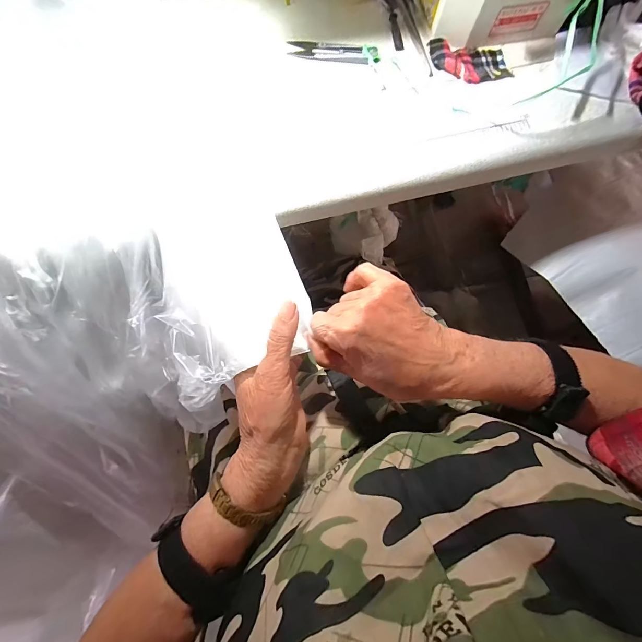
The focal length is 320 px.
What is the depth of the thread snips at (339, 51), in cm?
35.2
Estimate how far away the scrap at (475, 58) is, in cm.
35.0
